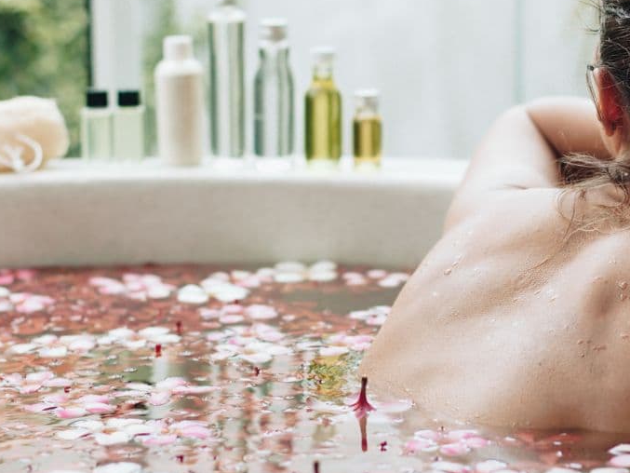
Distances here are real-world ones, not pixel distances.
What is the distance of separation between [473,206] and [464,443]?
0.38 m

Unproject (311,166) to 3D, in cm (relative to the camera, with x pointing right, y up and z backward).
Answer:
(-1, 12, -242)

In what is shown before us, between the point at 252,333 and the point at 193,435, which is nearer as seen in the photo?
the point at 193,435

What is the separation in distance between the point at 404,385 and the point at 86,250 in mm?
941

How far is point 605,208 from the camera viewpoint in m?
1.48

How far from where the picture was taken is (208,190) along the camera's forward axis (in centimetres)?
238

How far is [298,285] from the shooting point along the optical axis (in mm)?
2211

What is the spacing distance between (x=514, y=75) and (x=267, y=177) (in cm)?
247

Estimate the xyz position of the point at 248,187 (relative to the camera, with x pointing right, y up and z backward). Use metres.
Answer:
(-0.11, 0.08, -2.36)

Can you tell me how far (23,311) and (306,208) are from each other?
0.49m

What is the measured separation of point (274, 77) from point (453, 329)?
95cm

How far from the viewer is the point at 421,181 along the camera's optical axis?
226cm

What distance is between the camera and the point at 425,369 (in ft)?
5.11

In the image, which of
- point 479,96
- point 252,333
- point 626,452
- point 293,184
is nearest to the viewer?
point 626,452

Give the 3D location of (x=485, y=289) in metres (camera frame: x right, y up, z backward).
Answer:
(0.18, -0.06, -1.53)

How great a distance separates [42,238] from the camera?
2.37 m

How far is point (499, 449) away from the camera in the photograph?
142 cm

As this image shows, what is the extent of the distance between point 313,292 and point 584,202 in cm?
73

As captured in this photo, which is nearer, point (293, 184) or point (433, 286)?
point (433, 286)

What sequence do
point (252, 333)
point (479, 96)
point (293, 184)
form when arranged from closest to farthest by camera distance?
point (252, 333) < point (293, 184) < point (479, 96)

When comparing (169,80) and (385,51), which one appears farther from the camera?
(385,51)

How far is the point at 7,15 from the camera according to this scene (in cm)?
496

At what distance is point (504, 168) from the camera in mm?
1824
